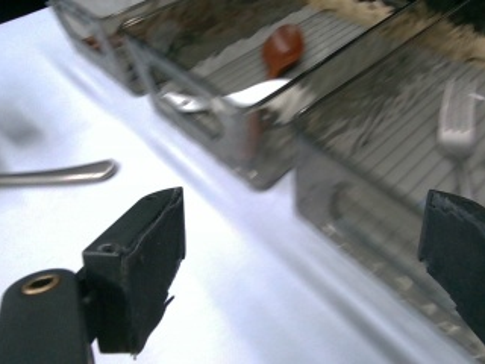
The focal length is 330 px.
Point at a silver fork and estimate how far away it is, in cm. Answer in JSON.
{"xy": [455, 131], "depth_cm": 24.8}
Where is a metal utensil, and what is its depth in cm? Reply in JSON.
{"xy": [91, 172], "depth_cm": 25.8}
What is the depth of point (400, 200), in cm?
13.3
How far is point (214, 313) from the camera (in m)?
0.186
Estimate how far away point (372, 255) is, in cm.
17.6
